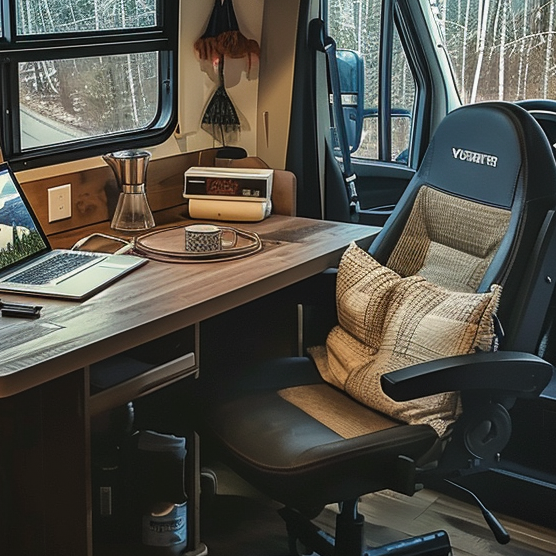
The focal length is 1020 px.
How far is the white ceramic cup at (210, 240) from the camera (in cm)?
277.1
